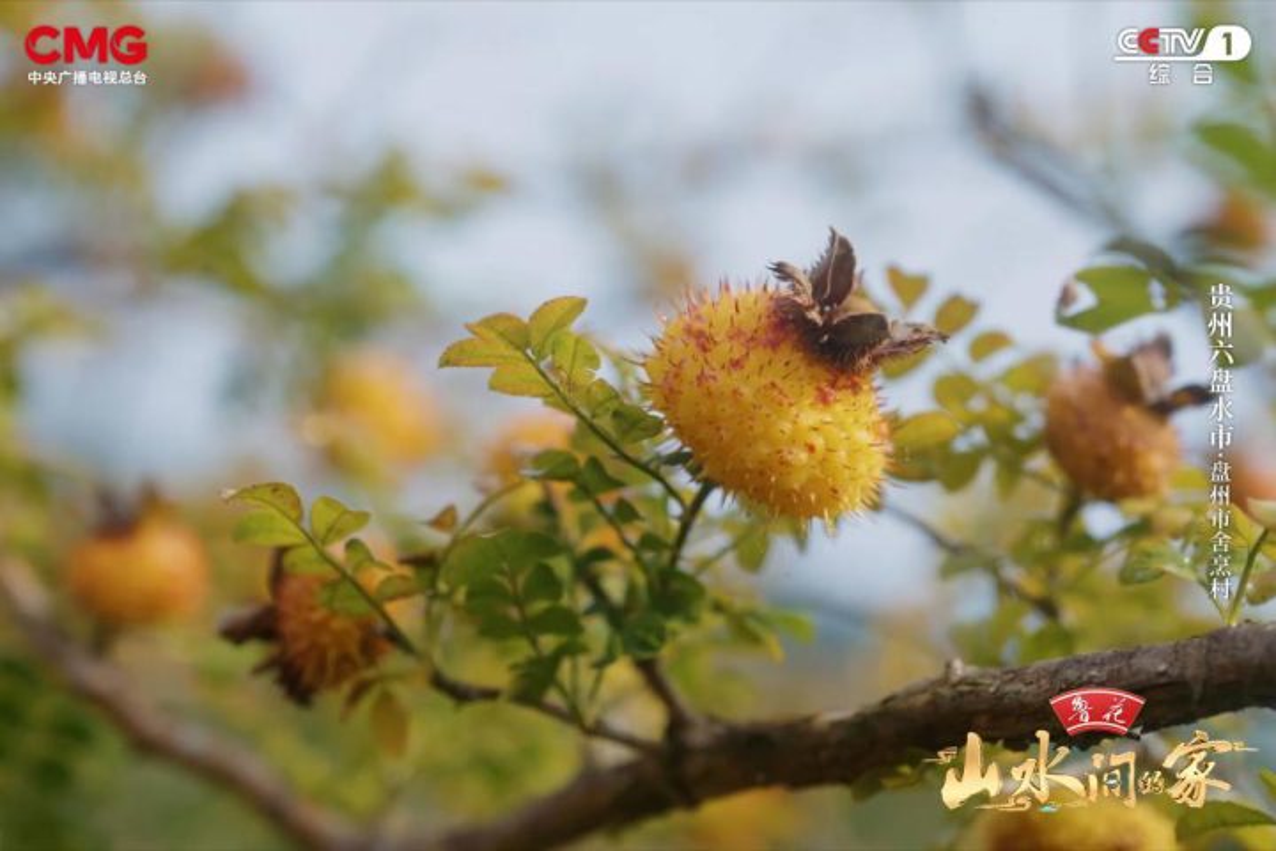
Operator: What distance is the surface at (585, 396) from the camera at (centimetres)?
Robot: 31.2 cm
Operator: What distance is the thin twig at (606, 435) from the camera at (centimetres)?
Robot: 31.5 cm
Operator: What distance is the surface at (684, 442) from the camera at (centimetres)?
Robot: 30.9 cm
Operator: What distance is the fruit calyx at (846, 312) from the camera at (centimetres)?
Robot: 30.9 cm
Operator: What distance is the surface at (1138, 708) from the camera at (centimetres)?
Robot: 29.6 cm
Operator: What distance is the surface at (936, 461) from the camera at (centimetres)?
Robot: 37.0 cm
